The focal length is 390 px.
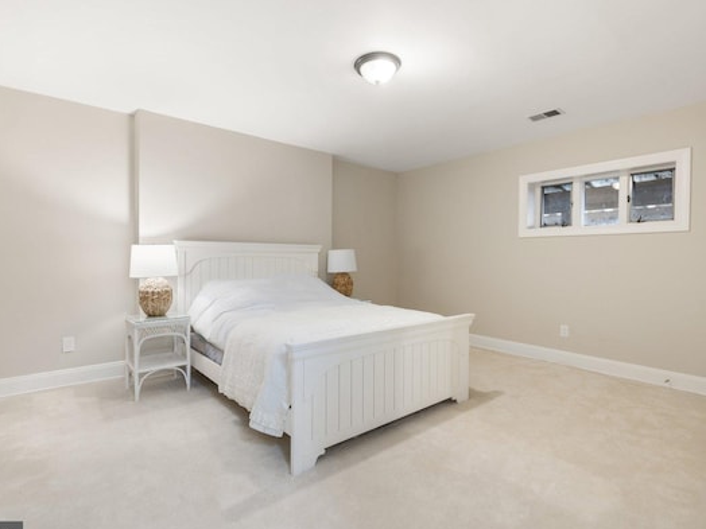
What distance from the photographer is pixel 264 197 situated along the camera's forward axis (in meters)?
4.13

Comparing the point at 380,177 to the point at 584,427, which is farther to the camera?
the point at 380,177

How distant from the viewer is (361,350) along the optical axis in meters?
2.18

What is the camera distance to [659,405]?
2744mm

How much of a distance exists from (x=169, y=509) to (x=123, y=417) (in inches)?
46.1

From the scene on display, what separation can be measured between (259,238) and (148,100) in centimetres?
157

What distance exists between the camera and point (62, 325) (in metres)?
3.17

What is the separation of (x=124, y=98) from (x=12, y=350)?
2111 mm

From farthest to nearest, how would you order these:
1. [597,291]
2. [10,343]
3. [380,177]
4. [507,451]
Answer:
[380,177]
[597,291]
[10,343]
[507,451]

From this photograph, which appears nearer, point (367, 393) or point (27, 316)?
point (367, 393)

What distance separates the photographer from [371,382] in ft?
7.36

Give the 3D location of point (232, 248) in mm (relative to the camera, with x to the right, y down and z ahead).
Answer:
(-1174, -158, 3798)

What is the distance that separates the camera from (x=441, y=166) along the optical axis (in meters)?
4.98

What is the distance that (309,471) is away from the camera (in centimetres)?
192

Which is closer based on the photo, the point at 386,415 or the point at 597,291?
the point at 386,415

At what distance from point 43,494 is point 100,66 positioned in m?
2.50

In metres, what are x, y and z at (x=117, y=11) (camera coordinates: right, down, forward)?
(-1.21, -1.30, 2.01)

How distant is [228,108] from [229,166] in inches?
27.9

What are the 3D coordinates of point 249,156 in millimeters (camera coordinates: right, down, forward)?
(-1056, -1108, 3996)

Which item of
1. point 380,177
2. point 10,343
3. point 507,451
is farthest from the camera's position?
point 380,177

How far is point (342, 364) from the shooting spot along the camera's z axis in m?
2.10

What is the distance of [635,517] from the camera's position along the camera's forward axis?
5.14 ft

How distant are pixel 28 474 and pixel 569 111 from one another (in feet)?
14.2
